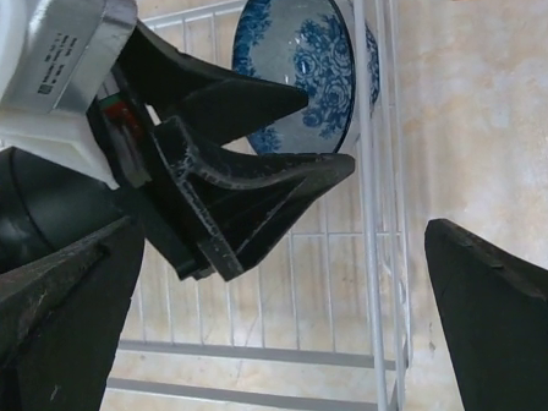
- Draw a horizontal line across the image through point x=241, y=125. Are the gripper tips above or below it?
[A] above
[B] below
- [B]
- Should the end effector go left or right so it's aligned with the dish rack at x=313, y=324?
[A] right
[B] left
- [A]
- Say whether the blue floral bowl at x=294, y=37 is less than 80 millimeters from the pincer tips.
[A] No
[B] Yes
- [A]
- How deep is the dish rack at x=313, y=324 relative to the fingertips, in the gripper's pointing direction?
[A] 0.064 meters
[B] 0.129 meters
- [A]
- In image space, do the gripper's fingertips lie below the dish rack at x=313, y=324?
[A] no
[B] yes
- [A]
